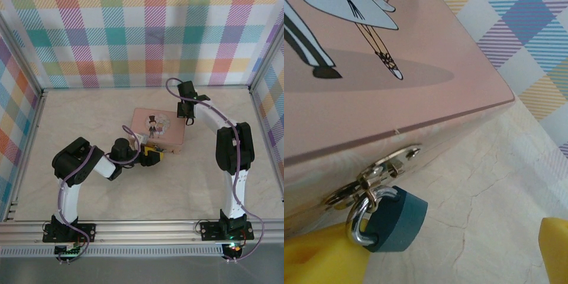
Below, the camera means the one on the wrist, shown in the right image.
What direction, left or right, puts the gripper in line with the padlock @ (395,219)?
left
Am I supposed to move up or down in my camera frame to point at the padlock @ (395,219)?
up
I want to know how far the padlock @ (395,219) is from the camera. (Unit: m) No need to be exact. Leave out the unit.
0.08
